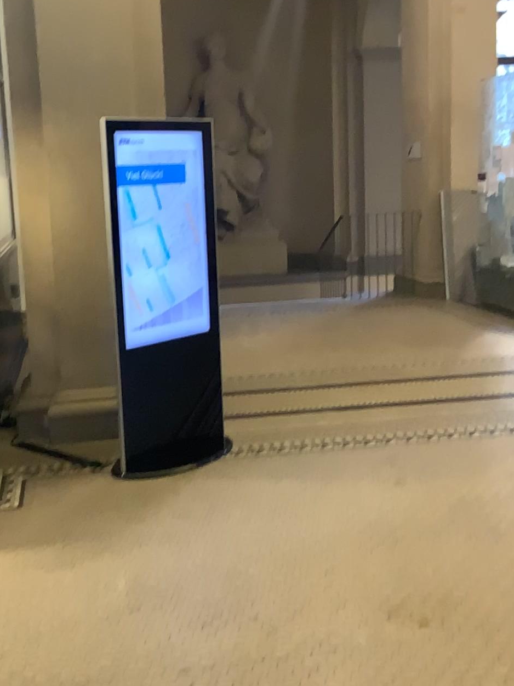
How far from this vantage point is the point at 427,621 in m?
3.04

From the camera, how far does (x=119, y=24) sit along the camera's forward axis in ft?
15.9

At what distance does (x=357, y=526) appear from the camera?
3.80 metres

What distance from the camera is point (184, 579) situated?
11.0 ft

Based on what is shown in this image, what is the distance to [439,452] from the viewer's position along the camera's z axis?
186 inches

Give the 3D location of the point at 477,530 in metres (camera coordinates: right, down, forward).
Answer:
(0.91, 0.78, 3.74)

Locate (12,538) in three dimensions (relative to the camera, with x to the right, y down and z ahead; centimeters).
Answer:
(-106, 84, 376)

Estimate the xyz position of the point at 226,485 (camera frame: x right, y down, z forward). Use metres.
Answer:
(-0.15, 0.70, 4.33)

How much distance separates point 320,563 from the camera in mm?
3460

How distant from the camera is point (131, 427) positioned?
4441mm

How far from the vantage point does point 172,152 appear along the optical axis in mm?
4595

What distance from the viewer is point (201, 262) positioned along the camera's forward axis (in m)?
4.87
